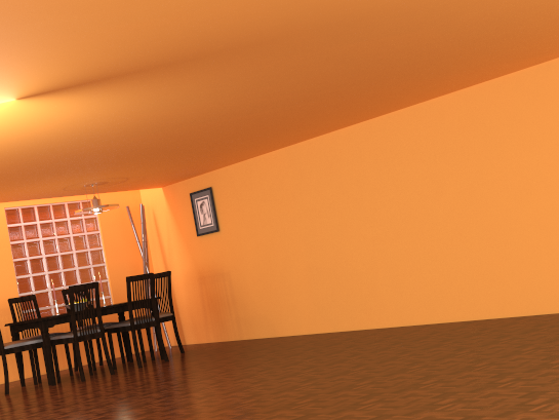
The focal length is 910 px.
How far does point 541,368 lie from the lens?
4.24 meters

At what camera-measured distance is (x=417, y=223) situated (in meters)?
7.33

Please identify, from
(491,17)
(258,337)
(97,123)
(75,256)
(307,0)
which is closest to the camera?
(307,0)

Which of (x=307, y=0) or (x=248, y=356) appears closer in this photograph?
(x=307, y=0)

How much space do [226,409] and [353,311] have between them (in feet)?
11.4

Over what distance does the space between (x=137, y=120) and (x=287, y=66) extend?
47.0 inches

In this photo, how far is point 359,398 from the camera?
420cm

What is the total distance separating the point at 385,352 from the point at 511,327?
2.97 ft

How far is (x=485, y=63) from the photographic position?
603cm

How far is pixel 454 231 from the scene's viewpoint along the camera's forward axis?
7.09 m

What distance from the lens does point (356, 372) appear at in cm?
515

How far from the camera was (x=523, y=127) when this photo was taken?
21.6 ft

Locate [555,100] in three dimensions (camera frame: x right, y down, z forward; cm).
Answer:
(186, -74, 640)

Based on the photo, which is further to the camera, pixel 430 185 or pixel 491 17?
pixel 430 185

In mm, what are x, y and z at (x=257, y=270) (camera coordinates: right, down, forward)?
(-210, 583, 8767)

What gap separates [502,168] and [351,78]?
1666 mm

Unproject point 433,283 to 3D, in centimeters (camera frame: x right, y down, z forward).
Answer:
(120, 58, 728)

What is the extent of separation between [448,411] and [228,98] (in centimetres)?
263

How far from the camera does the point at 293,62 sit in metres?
4.89

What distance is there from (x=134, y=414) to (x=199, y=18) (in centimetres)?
228

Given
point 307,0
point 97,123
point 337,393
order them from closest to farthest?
1. point 307,0
2. point 337,393
3. point 97,123

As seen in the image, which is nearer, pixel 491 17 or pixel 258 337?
pixel 491 17

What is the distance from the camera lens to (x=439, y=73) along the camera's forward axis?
19.9 feet
